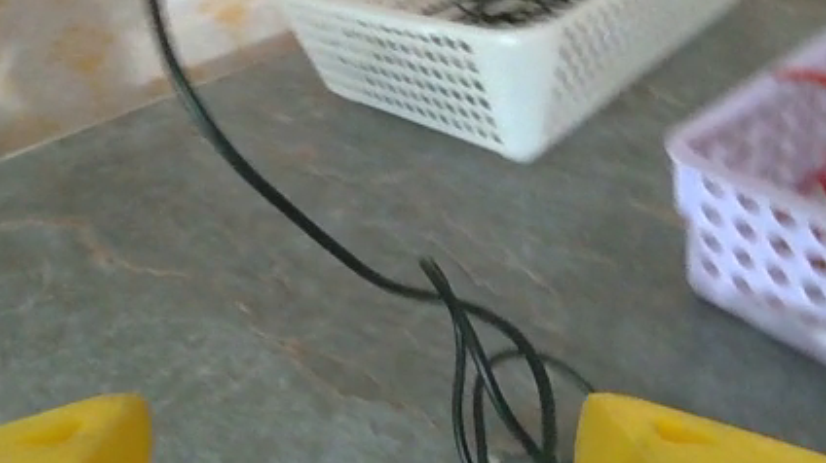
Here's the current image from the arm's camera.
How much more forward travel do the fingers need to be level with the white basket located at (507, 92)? Approx. 32.0cm.
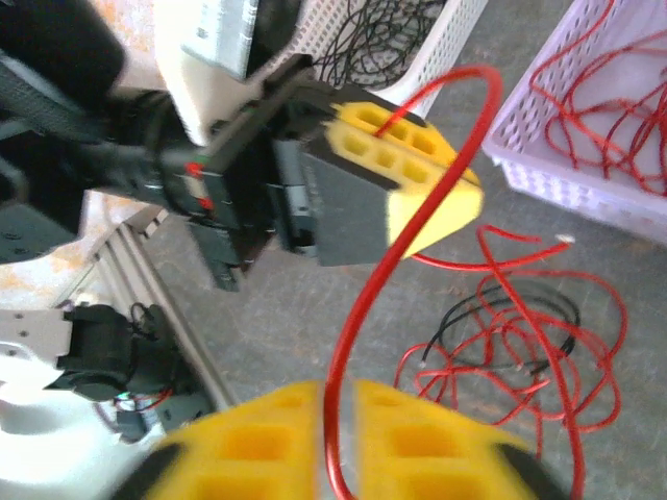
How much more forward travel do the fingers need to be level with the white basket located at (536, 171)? Approx. 22.8cm.
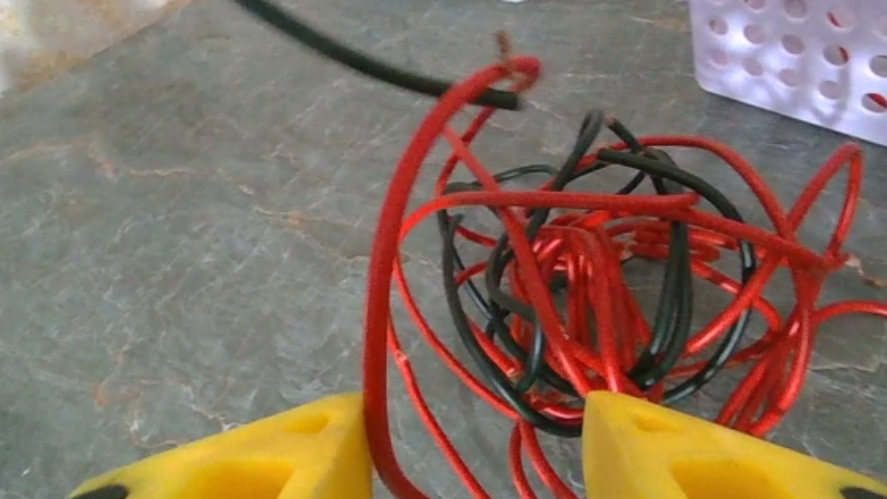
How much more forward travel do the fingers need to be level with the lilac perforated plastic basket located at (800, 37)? Approx. 14.4cm.
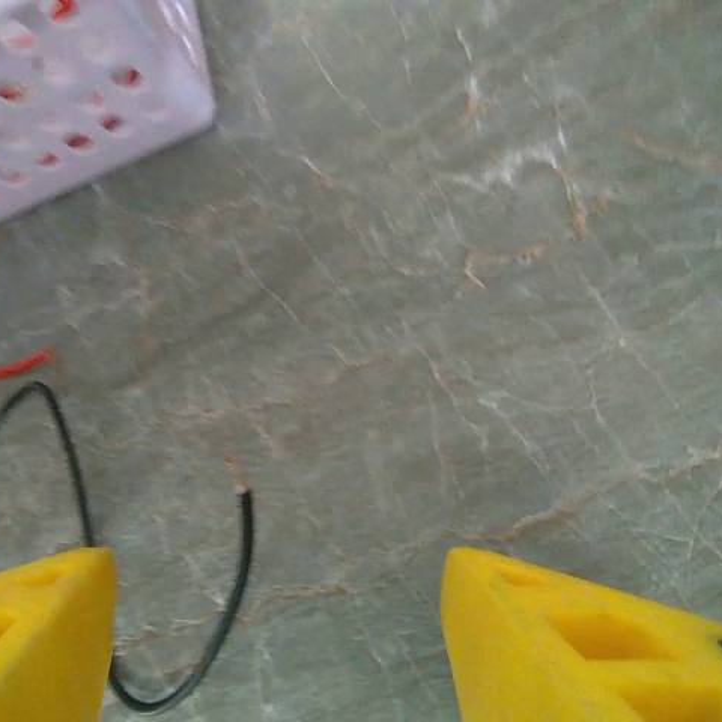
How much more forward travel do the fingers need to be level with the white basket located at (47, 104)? Approx. 12.1cm.
